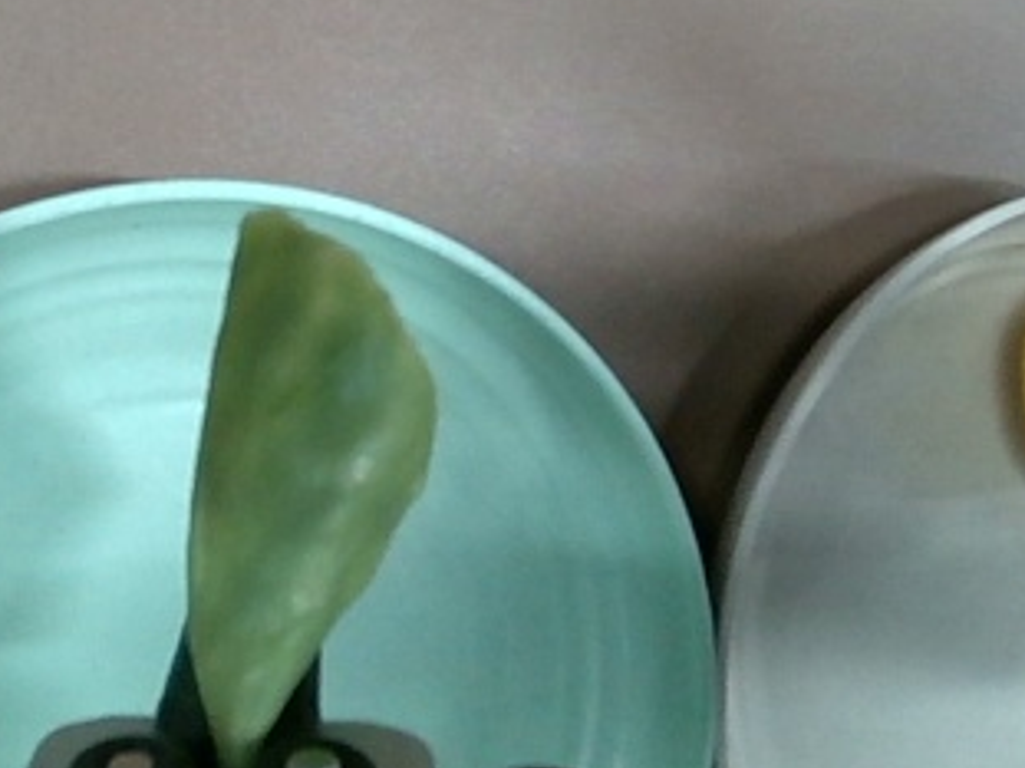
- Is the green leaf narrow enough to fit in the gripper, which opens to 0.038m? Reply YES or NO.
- YES.
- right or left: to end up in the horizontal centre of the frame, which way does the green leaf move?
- Right.
